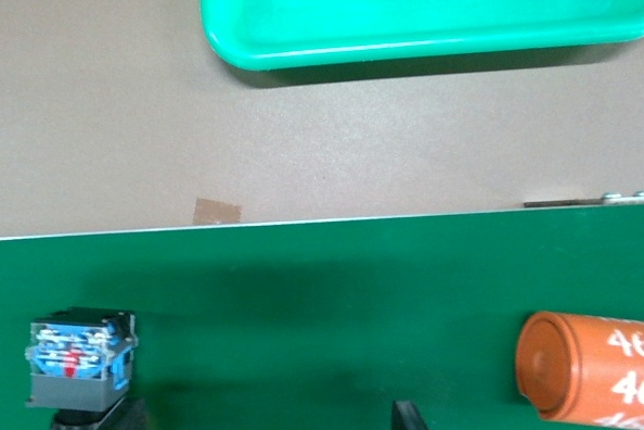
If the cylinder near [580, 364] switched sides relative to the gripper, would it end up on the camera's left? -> yes
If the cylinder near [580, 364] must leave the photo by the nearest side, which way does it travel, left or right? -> right
